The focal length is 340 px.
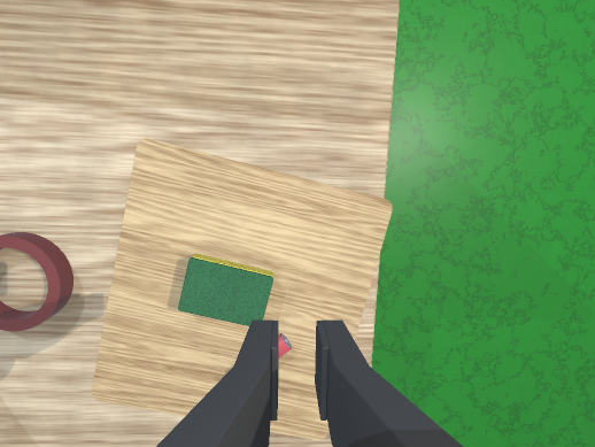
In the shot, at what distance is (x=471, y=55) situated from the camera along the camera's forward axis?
101.7 centimetres

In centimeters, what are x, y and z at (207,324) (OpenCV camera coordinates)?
(-10.3, 11.6, 38.8)

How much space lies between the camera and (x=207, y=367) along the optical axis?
1.295 ft

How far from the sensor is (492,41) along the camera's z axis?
40.05 inches

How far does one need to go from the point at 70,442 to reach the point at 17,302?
17.7cm

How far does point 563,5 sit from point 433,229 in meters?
0.735

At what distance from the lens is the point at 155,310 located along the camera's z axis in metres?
0.382

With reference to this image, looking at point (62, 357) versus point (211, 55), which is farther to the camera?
point (62, 357)

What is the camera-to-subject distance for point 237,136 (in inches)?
14.42

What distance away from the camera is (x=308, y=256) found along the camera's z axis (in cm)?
38.8

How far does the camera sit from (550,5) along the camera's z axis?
1.017 metres

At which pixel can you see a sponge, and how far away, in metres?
(225, 290), 0.357 metres

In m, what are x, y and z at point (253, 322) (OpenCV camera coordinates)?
(-0.014, 0.032, 0.109)

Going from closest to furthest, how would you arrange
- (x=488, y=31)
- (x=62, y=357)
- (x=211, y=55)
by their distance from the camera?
1. (x=211, y=55)
2. (x=62, y=357)
3. (x=488, y=31)

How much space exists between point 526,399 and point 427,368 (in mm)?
378

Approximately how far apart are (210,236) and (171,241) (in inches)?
1.68

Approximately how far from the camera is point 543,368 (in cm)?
116.5
